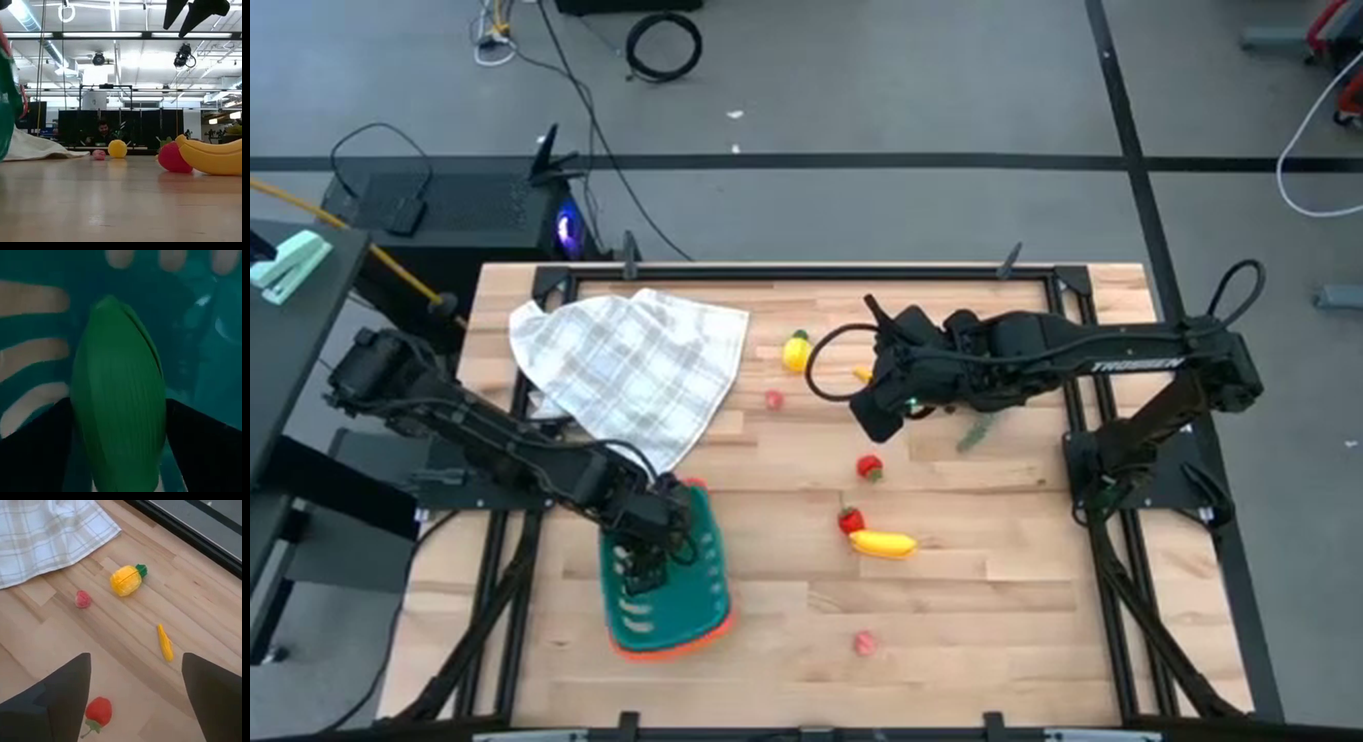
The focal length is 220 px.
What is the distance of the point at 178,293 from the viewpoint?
0.129 metres

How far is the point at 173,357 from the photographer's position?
0.449 ft

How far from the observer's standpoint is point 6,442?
0.060 meters

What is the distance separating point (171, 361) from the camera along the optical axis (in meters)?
0.137

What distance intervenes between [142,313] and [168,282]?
2.2 cm

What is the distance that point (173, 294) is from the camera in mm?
128

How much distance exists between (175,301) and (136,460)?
0.295 ft

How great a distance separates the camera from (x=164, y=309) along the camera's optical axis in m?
0.129

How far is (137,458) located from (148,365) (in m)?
0.039

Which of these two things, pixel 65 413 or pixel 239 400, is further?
pixel 239 400

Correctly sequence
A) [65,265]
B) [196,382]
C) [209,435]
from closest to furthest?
1. [209,435]
2. [65,265]
3. [196,382]

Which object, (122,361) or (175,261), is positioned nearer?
(122,361)

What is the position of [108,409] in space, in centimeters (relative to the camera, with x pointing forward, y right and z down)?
(8.6, -0.5, 1.5)

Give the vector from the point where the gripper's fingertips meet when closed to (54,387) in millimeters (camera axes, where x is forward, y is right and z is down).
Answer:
(14, -37, -10)

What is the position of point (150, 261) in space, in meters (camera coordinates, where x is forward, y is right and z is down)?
(0.120, 0.015, -0.059)

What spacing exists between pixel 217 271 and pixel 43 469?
0.445 ft

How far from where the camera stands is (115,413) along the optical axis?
0.087 meters

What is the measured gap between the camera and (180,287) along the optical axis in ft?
0.420

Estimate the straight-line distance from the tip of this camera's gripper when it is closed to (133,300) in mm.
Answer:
61

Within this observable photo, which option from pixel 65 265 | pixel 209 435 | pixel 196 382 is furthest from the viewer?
pixel 196 382

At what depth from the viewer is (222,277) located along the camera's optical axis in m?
0.133

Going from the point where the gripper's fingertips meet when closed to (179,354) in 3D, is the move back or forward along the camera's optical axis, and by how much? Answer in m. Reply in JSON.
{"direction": "forward", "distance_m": 0.028}

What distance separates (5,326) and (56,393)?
0.154ft

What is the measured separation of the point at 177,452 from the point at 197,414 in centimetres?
1.9

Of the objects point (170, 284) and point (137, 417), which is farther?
point (170, 284)

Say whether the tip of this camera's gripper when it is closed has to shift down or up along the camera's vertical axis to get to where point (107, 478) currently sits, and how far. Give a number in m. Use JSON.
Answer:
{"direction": "down", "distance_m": 0.025}

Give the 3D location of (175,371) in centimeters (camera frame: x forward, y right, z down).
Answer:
(13.9, 3.4, 0.0)
